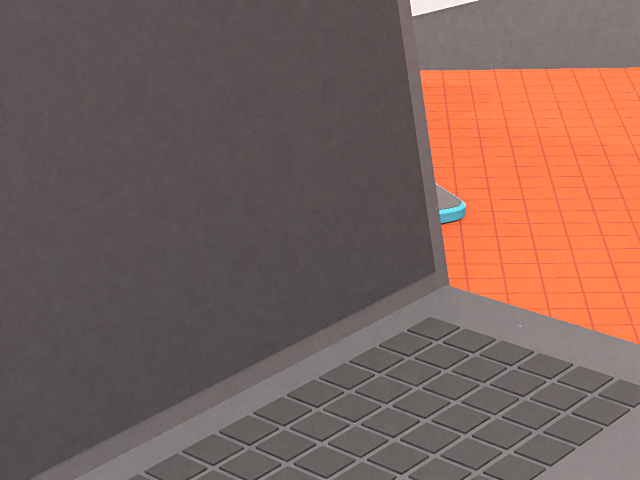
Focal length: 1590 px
closer to viewer the spot at (289, 83) vs the spot at (453, 198) = spot at (289, 83)
closer to viewer the spot at (444, 127) vs the spot at (453, 447) = spot at (453, 447)
the spot at (394, 416) z distance from camera (meters) = 0.605
the spot at (453, 198) ↔ the spot at (143, 277) distance (meters) = 0.286
the spot at (283, 346) depth (from camera) (meters) = 0.645
